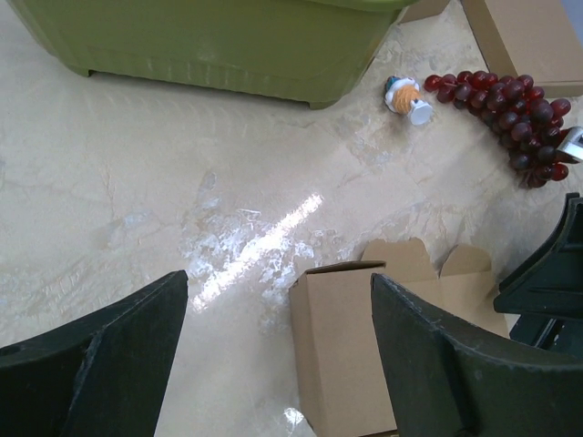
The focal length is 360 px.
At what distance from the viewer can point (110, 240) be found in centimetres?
32.2

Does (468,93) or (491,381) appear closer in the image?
(491,381)

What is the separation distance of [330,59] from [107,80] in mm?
236

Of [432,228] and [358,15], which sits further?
[432,228]

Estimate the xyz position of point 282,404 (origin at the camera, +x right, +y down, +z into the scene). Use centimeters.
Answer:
(-1.3, 16.0, 30.8)

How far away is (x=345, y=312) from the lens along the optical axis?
0.786ft

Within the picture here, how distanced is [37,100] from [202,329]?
280mm

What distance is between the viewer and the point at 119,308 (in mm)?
101

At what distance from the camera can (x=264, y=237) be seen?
1.152 feet

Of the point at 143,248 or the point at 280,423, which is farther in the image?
the point at 143,248

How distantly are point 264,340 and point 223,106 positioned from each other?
24.9cm

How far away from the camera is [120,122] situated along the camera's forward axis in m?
0.359

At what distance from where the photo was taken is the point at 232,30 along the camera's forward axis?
0.932 ft

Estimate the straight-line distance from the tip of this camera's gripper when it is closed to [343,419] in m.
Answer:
0.126

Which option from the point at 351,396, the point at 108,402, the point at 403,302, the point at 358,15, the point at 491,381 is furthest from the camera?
the point at 358,15

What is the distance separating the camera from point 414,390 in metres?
0.094

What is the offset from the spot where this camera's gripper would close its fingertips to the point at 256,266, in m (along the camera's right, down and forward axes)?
(-0.031, 0.019, 0.193)

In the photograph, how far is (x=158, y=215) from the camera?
0.338 m

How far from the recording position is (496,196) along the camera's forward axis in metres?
0.421

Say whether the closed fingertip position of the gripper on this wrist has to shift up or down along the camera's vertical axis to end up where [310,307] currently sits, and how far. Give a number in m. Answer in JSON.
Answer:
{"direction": "down", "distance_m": 0.033}

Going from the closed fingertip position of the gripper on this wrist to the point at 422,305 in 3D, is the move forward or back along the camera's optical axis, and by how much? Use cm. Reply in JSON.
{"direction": "back", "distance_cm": 4.3}

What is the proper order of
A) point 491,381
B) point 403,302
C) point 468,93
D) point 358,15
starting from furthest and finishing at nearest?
point 468,93
point 358,15
point 403,302
point 491,381

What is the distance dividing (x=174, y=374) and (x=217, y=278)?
0.088 m

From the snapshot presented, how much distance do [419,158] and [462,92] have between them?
3.80 inches

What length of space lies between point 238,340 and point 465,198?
0.298 meters

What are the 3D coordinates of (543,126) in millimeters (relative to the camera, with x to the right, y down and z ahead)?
(278, -108, 396)

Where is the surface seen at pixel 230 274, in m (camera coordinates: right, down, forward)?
(-0.063, 0.050, 0.334)
